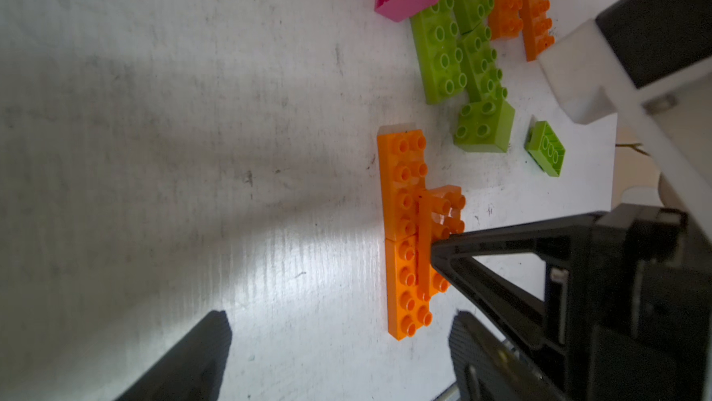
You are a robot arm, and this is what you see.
Would the green cube at (x=434, y=27) lead if the orange lego assembly at (x=538, y=40) and the green cube at (x=434, y=27) got reeled in toward the camera together?
1) no
2) yes
2)
Suppose both were swapped for identical balls at the same spots. Which ball would appear larger, the green cube at (x=434, y=27) or the orange lego assembly at (x=538, y=40)?
1) the orange lego assembly
2) the green cube
2)
To back away from the orange lego assembly at (x=538, y=40), should the gripper move toward the right or left side of the image?
1) left
2) right
1)
